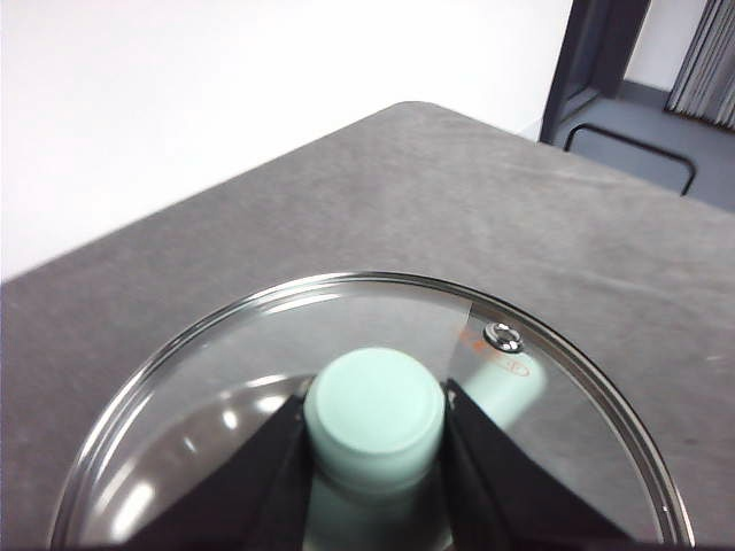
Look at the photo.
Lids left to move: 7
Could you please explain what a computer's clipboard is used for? It temporarily holds copied or cut content so that it can be pasted elsewhere.
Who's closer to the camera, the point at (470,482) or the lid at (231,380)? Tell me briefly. The point at (470,482) is closer.
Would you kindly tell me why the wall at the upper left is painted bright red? It isn't red; it's white.
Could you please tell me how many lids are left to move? 7 lids.
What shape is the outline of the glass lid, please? Round, with a curved rim.
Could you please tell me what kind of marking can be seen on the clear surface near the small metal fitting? There is a small reddish-orange printed marking on it.
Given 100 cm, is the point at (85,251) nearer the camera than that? yes
